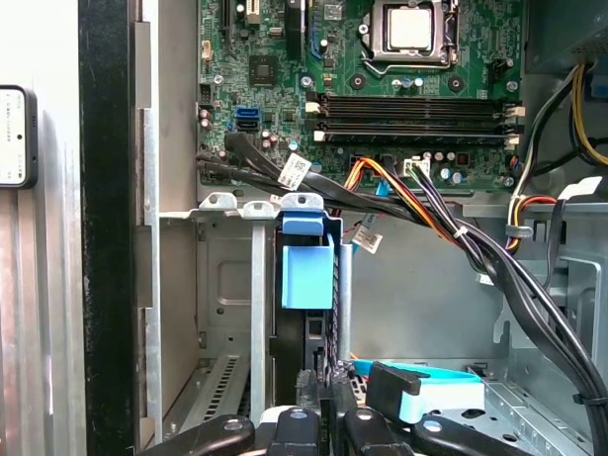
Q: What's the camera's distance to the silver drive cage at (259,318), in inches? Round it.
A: Estimated at 6 in.
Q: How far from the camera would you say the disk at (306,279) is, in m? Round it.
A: Maybe 0.16 m.
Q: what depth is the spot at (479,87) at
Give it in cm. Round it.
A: I'd say 30 cm.
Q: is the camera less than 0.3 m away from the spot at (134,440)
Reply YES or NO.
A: YES
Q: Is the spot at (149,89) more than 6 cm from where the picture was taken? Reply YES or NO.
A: YES
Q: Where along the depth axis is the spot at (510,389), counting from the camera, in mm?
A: Maybe 297 mm.
